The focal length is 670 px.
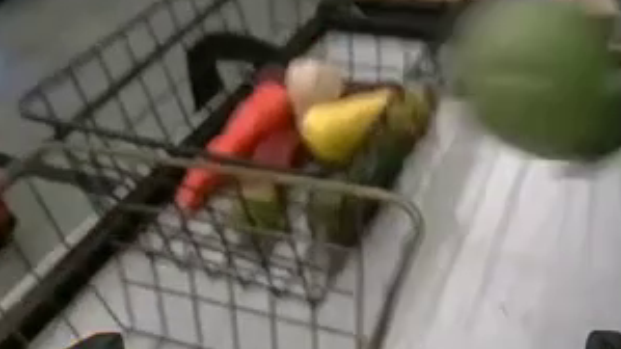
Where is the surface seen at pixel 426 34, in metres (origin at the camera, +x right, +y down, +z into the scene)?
(0.118, -0.141, 0.708)

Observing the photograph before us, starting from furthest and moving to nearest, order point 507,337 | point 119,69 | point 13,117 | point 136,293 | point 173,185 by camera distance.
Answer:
1. point 119,69
2. point 13,117
3. point 173,185
4. point 136,293
5. point 507,337

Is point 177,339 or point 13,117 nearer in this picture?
point 177,339

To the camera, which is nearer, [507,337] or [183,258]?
[507,337]

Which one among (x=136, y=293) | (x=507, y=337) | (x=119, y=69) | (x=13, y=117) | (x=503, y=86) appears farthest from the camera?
(x=119, y=69)

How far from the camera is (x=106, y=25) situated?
3.107 m

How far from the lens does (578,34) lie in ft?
0.601

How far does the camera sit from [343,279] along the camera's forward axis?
440 mm

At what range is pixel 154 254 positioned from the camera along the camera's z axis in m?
0.473

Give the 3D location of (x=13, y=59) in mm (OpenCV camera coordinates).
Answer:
(-1287, -493, 2935)

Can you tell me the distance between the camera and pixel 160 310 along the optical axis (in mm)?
426

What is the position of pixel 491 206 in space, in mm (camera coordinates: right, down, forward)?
(130, 24, 490)

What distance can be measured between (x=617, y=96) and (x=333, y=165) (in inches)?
13.67

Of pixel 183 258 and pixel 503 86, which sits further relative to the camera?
pixel 183 258

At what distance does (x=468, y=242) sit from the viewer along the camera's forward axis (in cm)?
46.3

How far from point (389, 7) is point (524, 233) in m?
0.372

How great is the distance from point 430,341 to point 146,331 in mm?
178

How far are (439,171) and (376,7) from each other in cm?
29.3

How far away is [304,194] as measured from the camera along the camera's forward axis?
471mm

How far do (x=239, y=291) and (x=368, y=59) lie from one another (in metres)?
0.330

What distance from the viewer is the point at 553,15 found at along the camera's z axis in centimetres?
18.6

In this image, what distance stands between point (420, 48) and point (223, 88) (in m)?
0.202

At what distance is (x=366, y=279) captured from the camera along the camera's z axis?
0.439 meters
